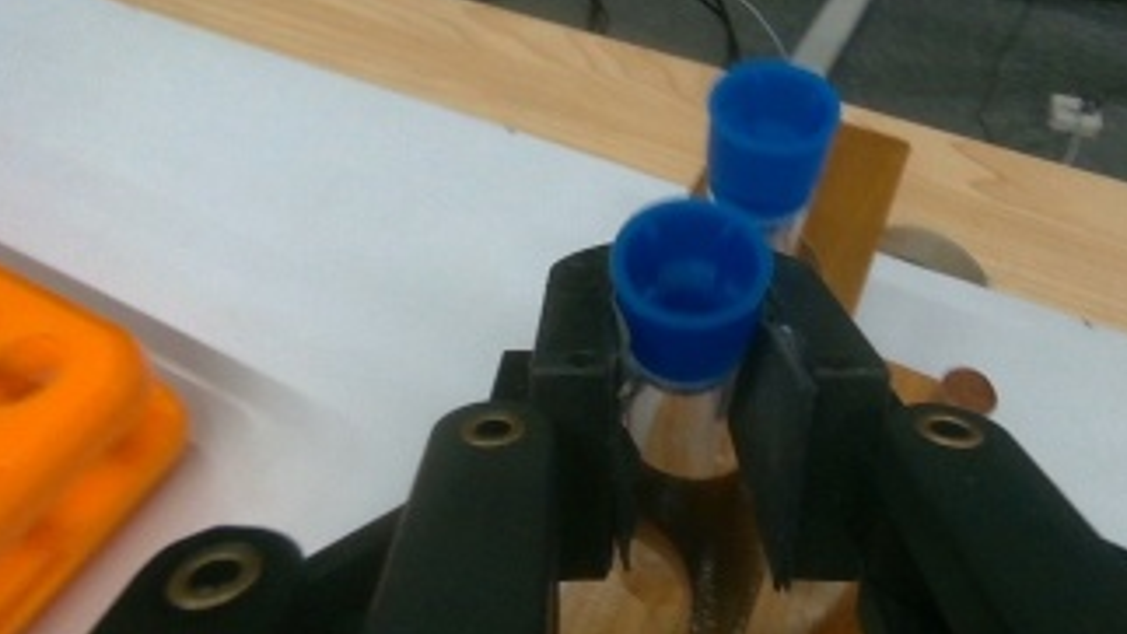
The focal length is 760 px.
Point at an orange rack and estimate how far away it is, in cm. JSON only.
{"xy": [22, 422], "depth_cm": 15.3}
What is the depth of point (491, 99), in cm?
32.9
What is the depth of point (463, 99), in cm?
33.0
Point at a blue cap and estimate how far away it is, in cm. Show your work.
Pixel: (775, 103)
Edge pixels: (713, 118), (825, 160)
Size in the image = sqrt((825 - 713)^2 + (160 - 118)^2) = 120 px
True size ≈ 1.5 cm
Distance = focal length * true size / size in the image = 760 * 1.5 / 120 = 9.5 cm
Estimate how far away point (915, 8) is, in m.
1.49
